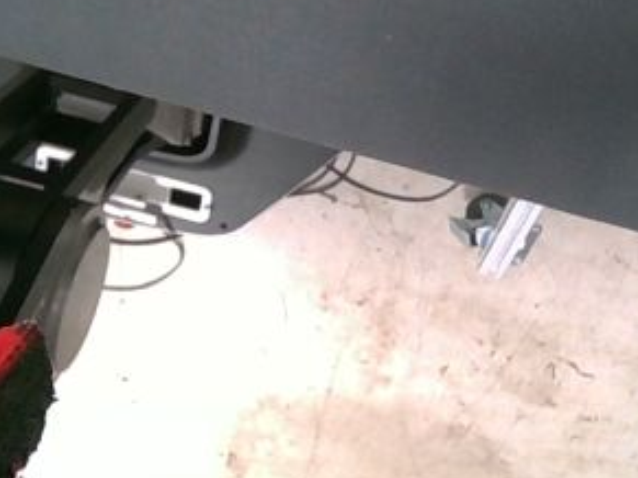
Need depth of the spot at pixel (448, 9) from the camera. Report lengths in millimetres. Return JSON.
Answer:
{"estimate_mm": 195}
Distance of the spot at pixel (599, 53) from the lens (millimetres)? Return JSON.
Answer:
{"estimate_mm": 197}
distance camera the spot at pixel (128, 75)
Report lengths in millimetres. Return JSON.
Answer:
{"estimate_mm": 223}
Judge whether the spot at pixel (268, 93) lies more than 500 mm away from the camera. Return JSON.
Answer:
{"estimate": false}
